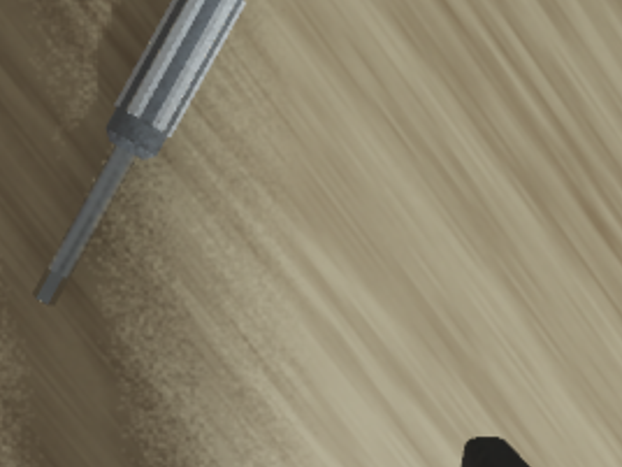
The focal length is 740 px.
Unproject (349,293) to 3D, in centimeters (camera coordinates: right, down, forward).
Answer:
(1.2, 2.0, 24.5)

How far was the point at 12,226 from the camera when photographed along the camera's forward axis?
0.221 meters

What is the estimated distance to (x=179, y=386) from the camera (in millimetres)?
236

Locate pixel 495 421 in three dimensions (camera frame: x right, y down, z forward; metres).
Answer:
(0.061, 0.063, 0.260)

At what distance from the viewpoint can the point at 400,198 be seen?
0.806 ft

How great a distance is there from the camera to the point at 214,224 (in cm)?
23.4

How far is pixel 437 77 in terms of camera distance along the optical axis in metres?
0.244

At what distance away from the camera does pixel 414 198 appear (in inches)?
9.71

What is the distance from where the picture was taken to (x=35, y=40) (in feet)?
0.712

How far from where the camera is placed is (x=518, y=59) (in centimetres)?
24.9
